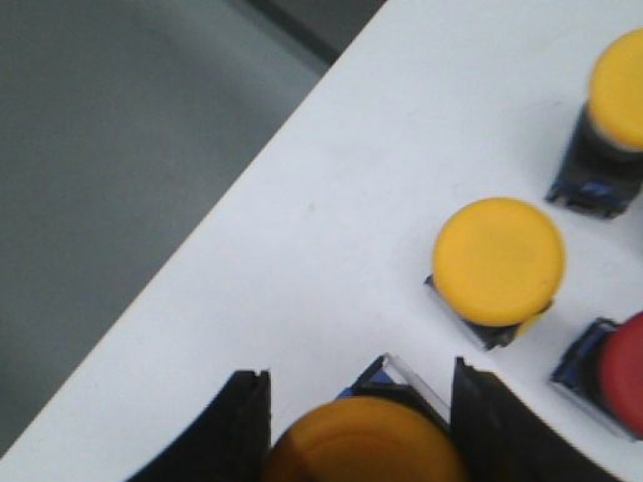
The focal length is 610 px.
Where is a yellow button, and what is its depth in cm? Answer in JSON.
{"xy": [500, 255], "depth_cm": 17.7}
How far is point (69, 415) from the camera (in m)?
0.264
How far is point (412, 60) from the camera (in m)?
0.273
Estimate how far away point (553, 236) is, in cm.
17.7
